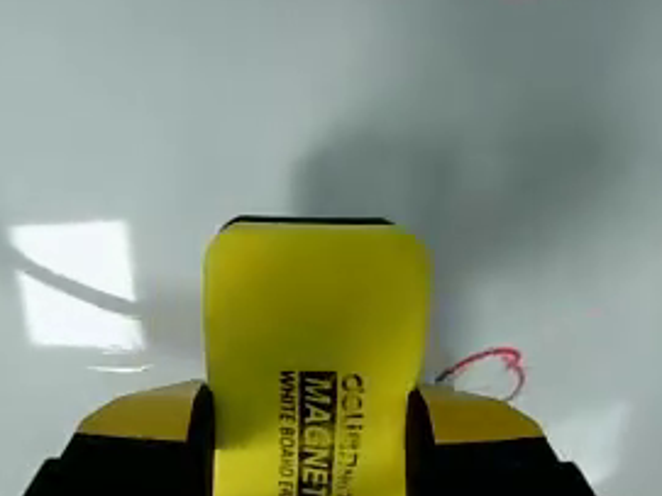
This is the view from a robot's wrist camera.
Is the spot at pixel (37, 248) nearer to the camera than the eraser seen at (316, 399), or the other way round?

eraser seen at (316, 399)

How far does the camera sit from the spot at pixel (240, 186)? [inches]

6.7

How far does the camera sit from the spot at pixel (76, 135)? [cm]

16.1

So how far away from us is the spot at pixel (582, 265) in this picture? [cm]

19.0

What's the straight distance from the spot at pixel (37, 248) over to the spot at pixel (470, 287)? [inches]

6.3

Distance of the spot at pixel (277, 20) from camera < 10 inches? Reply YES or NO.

YES.

